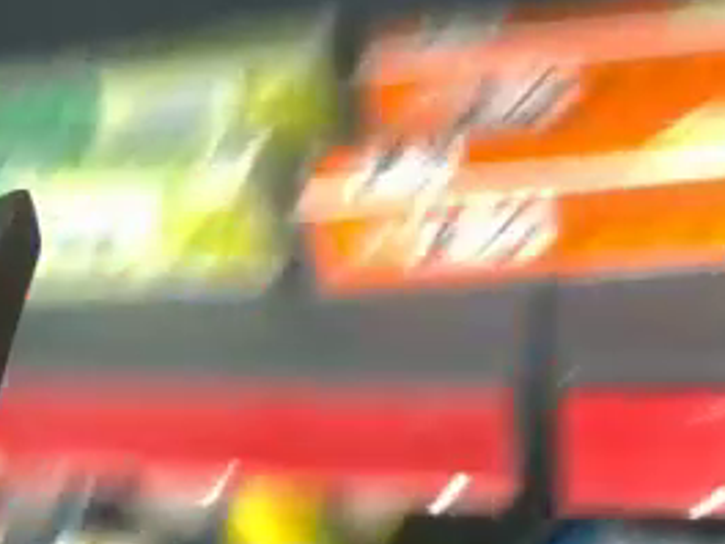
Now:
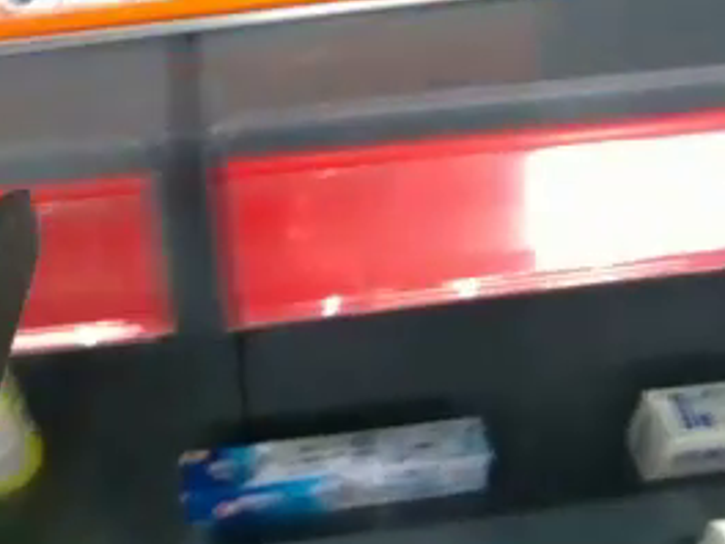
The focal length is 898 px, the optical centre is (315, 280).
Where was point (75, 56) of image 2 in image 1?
[464, 293]
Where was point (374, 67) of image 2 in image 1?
[689, 324]
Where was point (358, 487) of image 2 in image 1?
out of view
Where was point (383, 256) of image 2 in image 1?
[684, 472]
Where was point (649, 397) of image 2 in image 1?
out of view
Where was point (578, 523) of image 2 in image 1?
out of view
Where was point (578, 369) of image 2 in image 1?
out of view
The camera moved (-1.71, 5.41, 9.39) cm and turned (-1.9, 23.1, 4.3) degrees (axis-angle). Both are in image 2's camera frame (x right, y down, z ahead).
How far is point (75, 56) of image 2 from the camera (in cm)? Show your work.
Match in image 1: (464, 293)
Lens distortion: small
Without the rotation = (464, 293) rotated by (1.9, -23.1, -4.3) degrees = (96, 265)
Shift in y = 265 - 56 = 209 px
Pixels from centre = 265 - 280 = -15 px
Depth = (focal length * move down - pixels from centre * move ahead) / shift = (898 * 5.41 - (-15) * 9.39) / 209 = (4858.18 - (-140.85)) / 209 = 4999.03 / 209 = 23.9 cm
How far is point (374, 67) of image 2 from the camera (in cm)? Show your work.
Match in image 1: (689, 324)
Lens distortion: small
Without the rotation = (689, 324) rotated by (1.9, -23.1, -4.3) degrees = (308, 279)
Shift in y = 279 - 67 = 212 px
Pixels from centre = 279 - 280 = -1 px
Depth = (focal length * move down - pixels from centre * move ahead) / shift = (898 * 5.41 - (-1) * 9.39) / 212 = (4858.18 - (-9.39)) / 212 = 4867.57 / 212 = 23.0 cm
